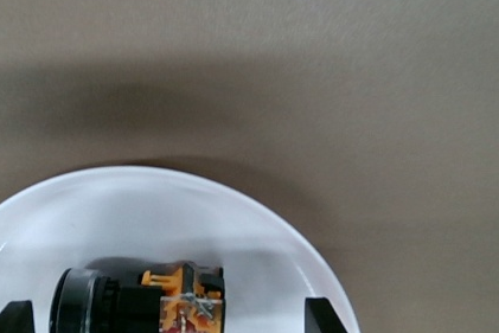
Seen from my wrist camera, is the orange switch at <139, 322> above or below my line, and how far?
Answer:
To bring the jaws onto the orange switch at <139, 322> vertically in the wrist view, the gripper should travel 1.3 centimeters down.
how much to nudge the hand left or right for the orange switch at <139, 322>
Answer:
Taken left-right from the claw, the orange switch at <139, 322> is located 1.2 centimeters to the left.
